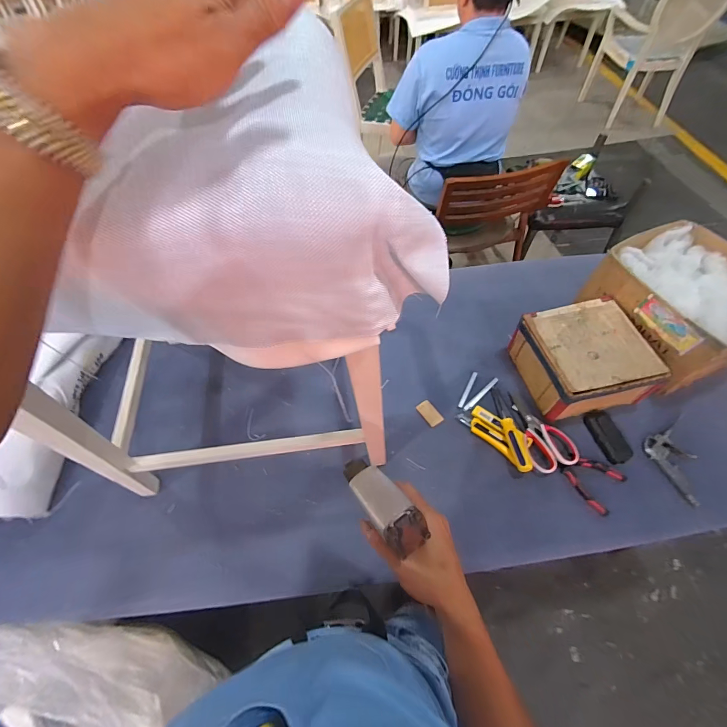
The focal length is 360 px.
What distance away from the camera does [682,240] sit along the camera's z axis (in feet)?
2.80

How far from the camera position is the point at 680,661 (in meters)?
1.15

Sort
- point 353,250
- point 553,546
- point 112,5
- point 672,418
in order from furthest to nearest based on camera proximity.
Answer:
1. point 672,418
2. point 553,546
3. point 353,250
4. point 112,5

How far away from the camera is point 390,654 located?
44.3 centimetres

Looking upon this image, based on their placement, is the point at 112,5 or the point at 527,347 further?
the point at 527,347

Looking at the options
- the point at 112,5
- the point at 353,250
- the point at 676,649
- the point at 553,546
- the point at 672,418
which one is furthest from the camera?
the point at 676,649

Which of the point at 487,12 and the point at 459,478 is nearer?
the point at 459,478

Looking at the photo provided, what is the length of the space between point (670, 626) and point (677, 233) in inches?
49.76

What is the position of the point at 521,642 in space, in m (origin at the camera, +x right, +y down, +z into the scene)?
(0.553, 0.975, 1.258)

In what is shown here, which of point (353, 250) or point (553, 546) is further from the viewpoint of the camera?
point (553, 546)

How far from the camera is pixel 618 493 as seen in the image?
0.71 metres

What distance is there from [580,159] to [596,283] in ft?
4.77

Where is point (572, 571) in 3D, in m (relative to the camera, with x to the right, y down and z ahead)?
(0.732, 0.728, 1.258)

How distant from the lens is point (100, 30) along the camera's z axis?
0.16 metres

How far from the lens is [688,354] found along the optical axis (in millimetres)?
714

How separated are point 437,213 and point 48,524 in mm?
1441

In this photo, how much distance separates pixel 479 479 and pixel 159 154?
29.68 inches

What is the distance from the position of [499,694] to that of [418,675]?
0.14 meters

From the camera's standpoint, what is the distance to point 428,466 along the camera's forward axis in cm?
77.5

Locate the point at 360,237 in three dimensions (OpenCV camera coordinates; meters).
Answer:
(-0.002, -0.097, 0.272)

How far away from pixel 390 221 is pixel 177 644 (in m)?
1.19

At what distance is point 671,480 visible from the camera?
28.40 inches

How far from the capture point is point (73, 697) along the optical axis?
71.5 centimetres
